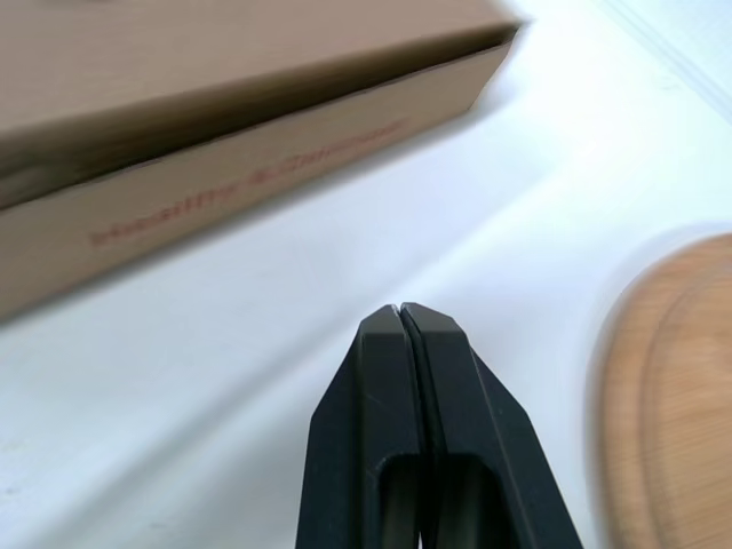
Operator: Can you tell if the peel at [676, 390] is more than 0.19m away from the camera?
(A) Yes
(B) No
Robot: B
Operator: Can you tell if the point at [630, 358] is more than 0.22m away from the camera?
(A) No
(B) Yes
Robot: A
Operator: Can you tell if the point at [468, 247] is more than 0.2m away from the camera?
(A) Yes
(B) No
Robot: B
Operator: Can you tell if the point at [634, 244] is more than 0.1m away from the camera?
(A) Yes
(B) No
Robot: A
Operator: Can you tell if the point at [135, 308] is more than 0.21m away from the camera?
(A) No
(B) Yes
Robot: A
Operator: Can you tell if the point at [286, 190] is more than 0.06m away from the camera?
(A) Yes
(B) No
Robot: A
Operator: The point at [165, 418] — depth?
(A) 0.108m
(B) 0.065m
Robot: A
